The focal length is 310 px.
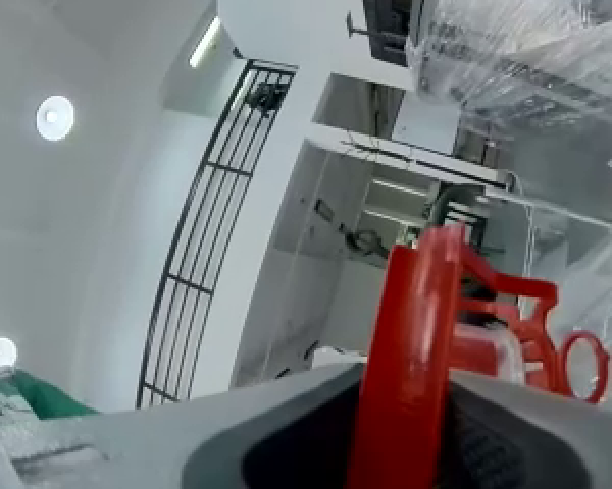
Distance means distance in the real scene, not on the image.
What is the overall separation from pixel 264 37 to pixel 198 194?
210.9 centimetres

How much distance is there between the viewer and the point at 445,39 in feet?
1.937

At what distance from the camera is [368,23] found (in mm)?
2103

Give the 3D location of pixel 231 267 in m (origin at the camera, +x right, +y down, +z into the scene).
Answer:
(-0.873, 0.277, 3.754)

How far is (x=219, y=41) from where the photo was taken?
549.5 centimetres

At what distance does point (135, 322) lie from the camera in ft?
13.691

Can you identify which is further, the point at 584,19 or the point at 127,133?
the point at 127,133

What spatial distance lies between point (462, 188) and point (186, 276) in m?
3.773

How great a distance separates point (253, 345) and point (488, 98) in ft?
13.159

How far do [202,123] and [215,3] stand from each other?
2.405 m

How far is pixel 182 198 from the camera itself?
4171mm

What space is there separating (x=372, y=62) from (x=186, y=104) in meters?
3.142

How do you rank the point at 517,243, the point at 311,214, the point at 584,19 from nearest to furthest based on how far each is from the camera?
the point at 584,19
the point at 517,243
the point at 311,214

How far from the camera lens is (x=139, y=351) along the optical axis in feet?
13.544

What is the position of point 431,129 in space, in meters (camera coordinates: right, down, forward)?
(1.571, -1.495, 3.596)

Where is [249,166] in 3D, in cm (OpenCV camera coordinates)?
(-73.0, -97.6, 395.1)

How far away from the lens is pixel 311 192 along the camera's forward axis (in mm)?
4595

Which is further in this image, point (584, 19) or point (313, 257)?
point (313, 257)

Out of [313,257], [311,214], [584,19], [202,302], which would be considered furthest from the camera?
[313,257]

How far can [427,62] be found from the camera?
700 millimetres

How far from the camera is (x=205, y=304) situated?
3948 millimetres

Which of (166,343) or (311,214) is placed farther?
(311,214)

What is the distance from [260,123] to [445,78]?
3.594 meters
